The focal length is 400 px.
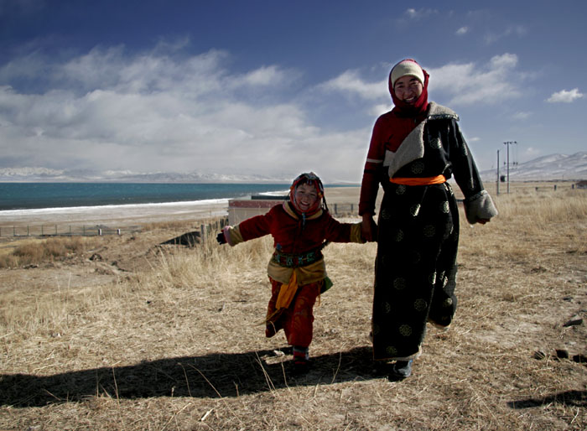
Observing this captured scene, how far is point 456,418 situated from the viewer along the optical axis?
1.98 metres

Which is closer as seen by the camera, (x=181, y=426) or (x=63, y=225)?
(x=181, y=426)

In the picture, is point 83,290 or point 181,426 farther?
point 83,290

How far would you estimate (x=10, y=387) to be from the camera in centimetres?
251

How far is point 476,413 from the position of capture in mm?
2004

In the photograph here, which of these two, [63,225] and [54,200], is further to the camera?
[54,200]

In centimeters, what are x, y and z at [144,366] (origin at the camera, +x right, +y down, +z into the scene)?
(-105, 106, 282)

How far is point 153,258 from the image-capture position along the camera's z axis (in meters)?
11.6

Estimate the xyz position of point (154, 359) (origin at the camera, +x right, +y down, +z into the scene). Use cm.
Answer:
(-102, 105, 293)

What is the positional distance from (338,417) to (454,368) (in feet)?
3.00

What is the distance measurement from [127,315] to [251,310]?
122 cm

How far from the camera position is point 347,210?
2547 centimetres

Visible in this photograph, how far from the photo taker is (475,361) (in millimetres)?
2594

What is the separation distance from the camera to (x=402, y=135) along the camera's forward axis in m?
2.48

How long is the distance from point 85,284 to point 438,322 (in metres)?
9.00

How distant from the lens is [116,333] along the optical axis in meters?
3.49

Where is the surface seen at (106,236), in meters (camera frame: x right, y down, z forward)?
(-8.77, 0.97, 18.78)

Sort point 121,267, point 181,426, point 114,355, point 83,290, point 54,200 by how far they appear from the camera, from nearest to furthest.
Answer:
point 181,426
point 114,355
point 83,290
point 121,267
point 54,200

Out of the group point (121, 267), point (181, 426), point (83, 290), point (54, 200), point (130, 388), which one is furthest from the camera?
point (54, 200)

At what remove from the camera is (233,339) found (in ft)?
10.8

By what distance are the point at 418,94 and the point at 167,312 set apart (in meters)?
3.09

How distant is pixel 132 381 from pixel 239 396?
0.78 meters

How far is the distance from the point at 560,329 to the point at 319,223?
2.06m
